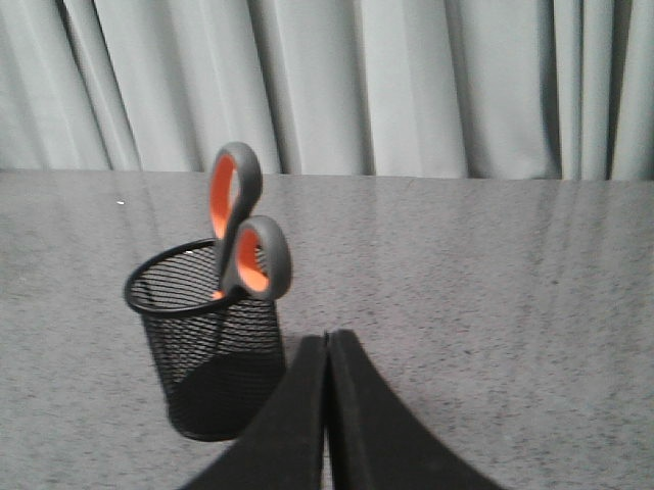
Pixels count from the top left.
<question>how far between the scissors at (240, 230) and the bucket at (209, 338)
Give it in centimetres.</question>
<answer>6.9 centimeters</answer>
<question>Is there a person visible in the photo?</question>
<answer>No, there is no person visible in the photo.</answer>
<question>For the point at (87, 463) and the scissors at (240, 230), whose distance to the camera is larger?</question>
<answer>The point at (87, 463)</answer>
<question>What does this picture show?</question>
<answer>A pair of scissors with grey and orange handles stands in a black mesh cup on a speckled grey surface, with pale curtains behind and a dark pointed shape in front.</answer>
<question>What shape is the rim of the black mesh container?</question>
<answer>The rim of the black mesh container is round.</answer>
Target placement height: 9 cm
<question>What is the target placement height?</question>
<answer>The target placement height is 9 cm.</answer>
